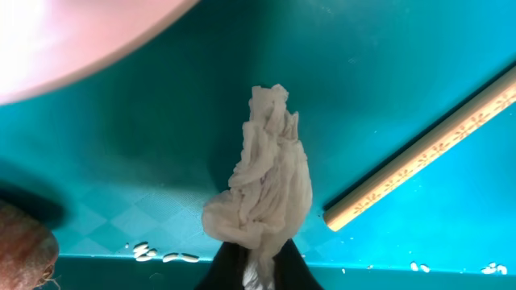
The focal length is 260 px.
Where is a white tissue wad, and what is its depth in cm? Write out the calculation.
Position in the image: (253, 214)
Edges: (233, 175), (310, 206)
Span in the image = √((310 − 233)² + (206 − 175)²) = 83 px
True span ≈ 2.7 cm
Depth = focal length × true span ÷ span in the image = 260 × 2.7 ÷ 83 = 8.5 cm
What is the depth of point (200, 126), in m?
0.078
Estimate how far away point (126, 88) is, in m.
0.071
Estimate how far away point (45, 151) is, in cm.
7.8
